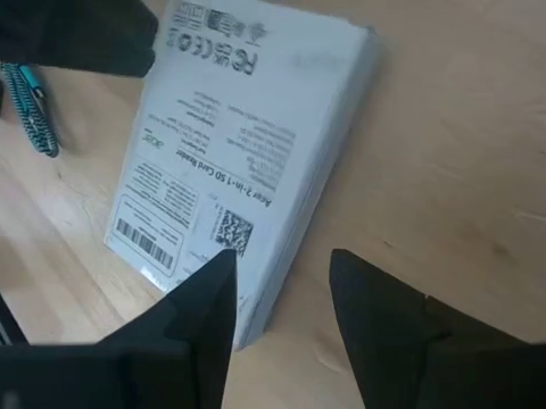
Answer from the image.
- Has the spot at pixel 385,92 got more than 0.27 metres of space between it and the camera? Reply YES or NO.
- NO
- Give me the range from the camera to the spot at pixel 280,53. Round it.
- around 0.12 metres
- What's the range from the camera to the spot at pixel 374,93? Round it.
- around 0.12 metres
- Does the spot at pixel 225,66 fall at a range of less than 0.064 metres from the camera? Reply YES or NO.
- NO
